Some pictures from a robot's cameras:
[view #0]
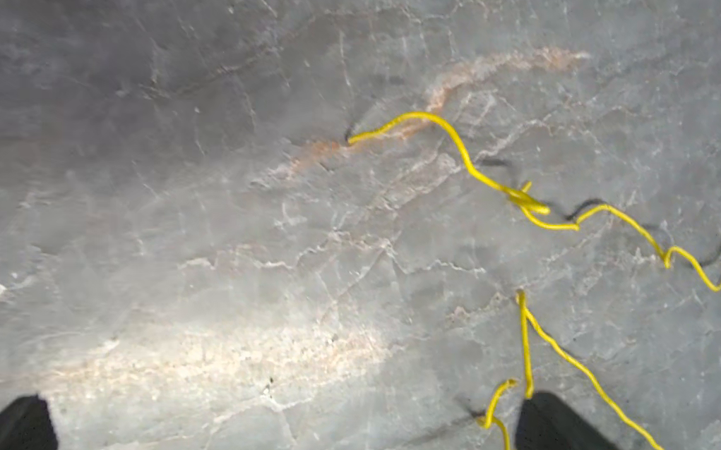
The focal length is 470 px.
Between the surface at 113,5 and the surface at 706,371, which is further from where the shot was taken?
surface at 706,371
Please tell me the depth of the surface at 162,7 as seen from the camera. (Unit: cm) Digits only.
16.1
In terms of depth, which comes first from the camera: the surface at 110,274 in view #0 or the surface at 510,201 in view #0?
surface at 110,274 in view #0
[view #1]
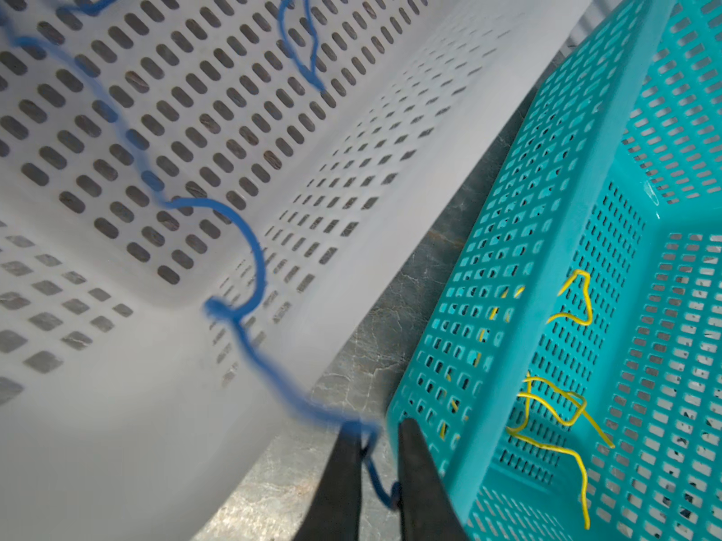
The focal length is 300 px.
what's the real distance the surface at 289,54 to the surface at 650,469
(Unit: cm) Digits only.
36.9
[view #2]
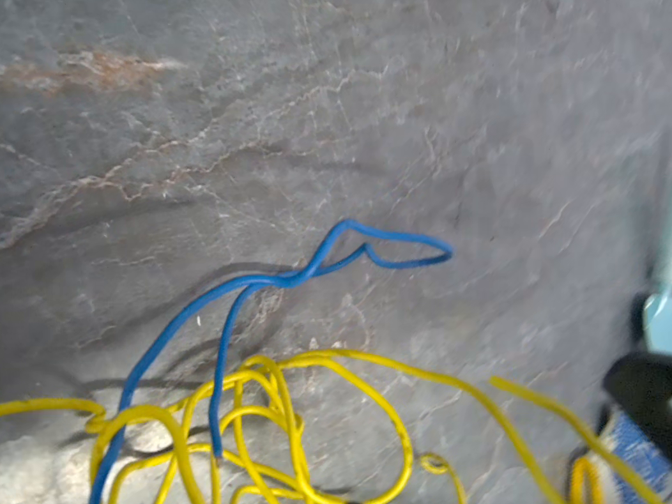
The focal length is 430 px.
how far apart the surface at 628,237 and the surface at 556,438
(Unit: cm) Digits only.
16.0
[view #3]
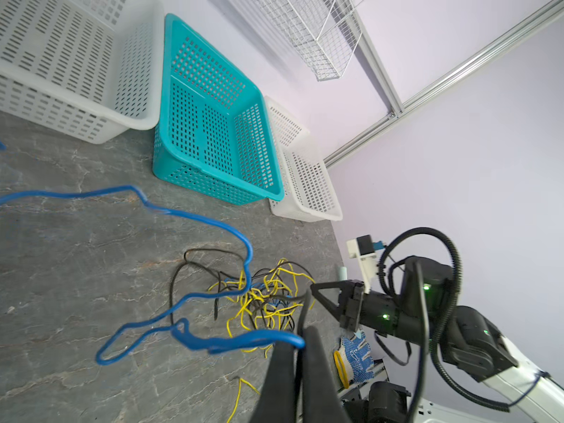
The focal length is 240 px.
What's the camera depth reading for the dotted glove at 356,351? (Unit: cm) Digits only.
64.5
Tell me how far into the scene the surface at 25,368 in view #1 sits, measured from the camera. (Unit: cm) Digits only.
8.7
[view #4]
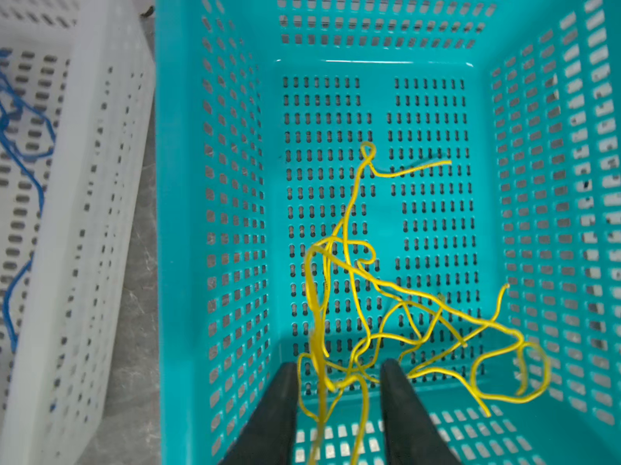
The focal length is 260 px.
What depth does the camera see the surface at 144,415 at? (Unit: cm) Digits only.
21.8
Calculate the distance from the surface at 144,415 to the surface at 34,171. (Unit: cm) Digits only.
19.4
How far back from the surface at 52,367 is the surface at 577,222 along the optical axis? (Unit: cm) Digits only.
2.4
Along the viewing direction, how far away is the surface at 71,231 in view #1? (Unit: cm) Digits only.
14.0
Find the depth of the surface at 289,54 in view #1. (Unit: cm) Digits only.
16.7
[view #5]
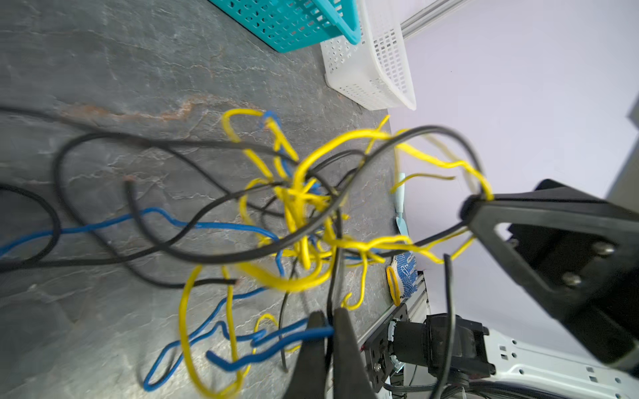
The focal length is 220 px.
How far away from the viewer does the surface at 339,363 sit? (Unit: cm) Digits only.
6.6
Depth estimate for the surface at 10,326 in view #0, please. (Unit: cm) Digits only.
15.7
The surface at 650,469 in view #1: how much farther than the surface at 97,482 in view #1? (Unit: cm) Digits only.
15.3
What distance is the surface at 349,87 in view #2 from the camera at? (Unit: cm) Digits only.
19.3
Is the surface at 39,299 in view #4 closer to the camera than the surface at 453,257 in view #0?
yes
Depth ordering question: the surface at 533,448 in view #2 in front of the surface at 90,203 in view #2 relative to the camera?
no
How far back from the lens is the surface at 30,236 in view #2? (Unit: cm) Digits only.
10.9
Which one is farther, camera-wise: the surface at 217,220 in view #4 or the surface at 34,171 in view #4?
surface at 34,171 in view #4
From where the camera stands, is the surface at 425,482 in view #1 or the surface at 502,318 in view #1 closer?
surface at 425,482 in view #1
